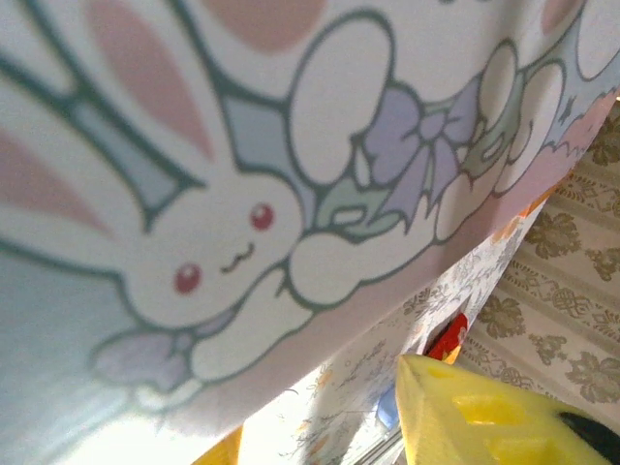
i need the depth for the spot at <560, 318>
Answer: Approximately 51.3 centimeters.
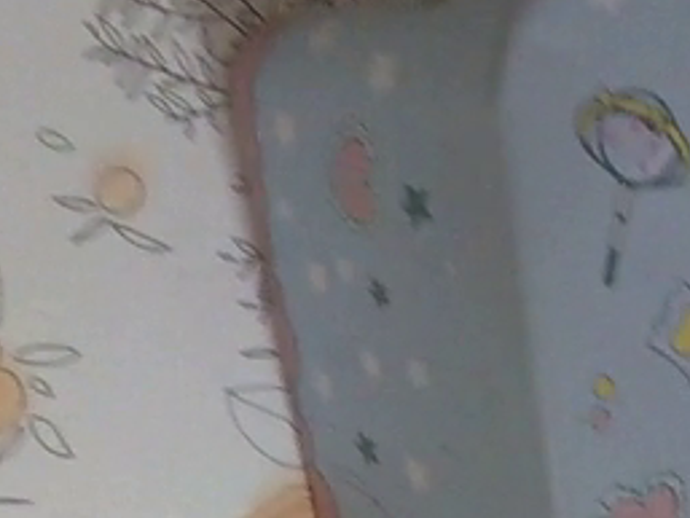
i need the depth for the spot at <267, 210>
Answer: Approximately 19.4 centimeters.
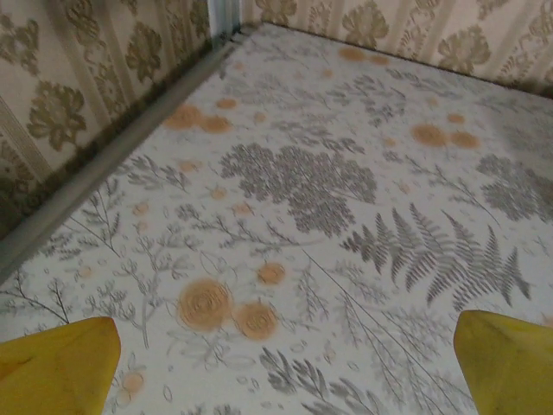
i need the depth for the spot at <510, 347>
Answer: Approximately 7.3 centimeters.
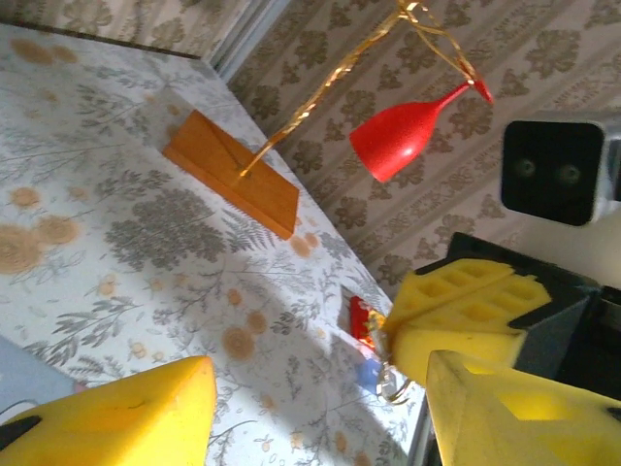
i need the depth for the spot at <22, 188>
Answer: Approximately 33.2 centimeters.
